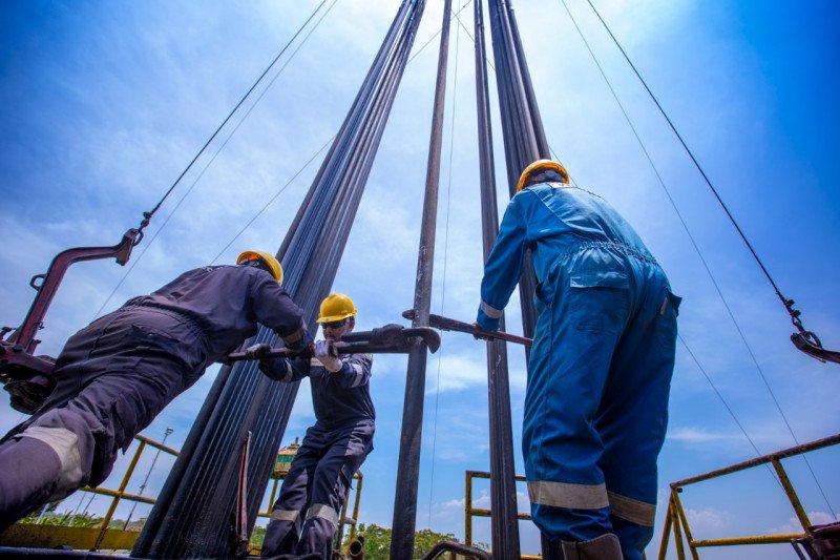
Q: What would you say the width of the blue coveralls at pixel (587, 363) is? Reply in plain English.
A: 0.48 metres or so.
